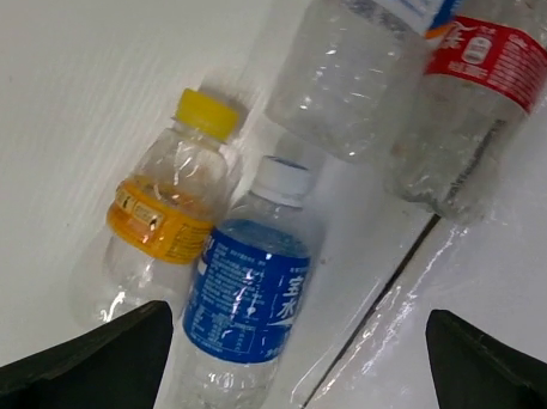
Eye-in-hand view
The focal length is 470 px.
> Sweeping your gaze from the left side of the picture, which of the yellow-labelled bottle @ <168, 206> or the blue-labelled bottle @ <259, 257> would you notice earlier?
a. the blue-labelled bottle
b. the yellow-labelled bottle
b
> Discarding the one that sits higher in the picture, which of the yellow cap @ <200, 110> or the blue-labelled bottle @ <259, 257> is kept?
a. the blue-labelled bottle
b. the yellow cap
a
> If the gripper were directly over the blue-labelled bottle @ <259, 257> but should be over the yellow-labelled bottle @ <168, 206>, which way should it shift to correct the error, right or left?
a. right
b. left
b
